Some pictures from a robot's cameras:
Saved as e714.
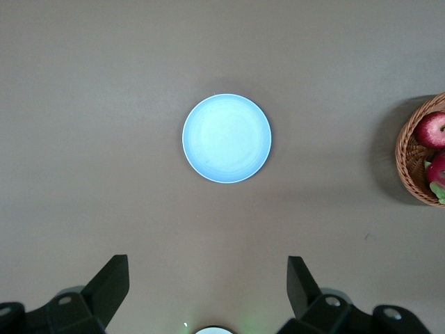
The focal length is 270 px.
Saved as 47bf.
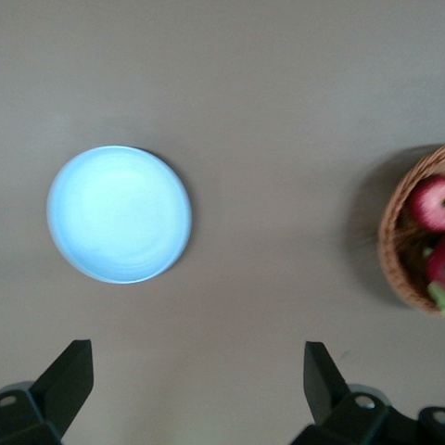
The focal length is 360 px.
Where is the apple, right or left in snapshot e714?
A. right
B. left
A.
